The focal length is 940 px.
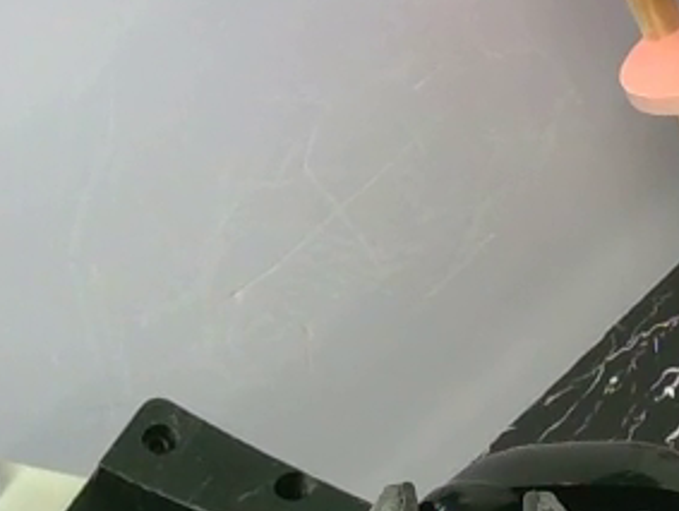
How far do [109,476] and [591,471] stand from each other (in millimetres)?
112

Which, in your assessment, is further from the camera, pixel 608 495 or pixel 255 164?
pixel 255 164

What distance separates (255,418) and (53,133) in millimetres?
238

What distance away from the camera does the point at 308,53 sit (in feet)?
2.271

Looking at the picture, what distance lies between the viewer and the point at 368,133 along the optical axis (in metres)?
0.715

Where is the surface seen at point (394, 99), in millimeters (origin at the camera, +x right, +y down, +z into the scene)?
(43, -113, 719)

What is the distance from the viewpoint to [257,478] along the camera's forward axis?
0.204m

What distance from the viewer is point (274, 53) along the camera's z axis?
26.92 inches

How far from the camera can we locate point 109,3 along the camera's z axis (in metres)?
0.642

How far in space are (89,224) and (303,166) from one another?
0.496ft

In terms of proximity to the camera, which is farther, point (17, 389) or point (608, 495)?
point (17, 389)

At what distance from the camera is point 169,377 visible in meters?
0.683

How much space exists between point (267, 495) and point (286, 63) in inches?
20.48

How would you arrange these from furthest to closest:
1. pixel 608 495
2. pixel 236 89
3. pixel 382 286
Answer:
pixel 382 286 > pixel 236 89 > pixel 608 495

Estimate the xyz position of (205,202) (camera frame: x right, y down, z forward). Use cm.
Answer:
(-9.0, -3.4, 67.8)

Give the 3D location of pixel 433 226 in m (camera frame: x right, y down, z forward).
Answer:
(0.074, -0.022, 0.744)

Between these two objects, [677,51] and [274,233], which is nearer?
[677,51]

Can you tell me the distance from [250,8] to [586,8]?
0.903 feet

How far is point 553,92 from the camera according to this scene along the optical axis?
0.768 meters

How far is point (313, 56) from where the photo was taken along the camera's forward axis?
0.693m

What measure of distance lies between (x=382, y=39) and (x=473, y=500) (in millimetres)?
601

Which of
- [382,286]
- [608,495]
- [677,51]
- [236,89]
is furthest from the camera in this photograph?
[382,286]

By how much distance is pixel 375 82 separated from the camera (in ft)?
2.338
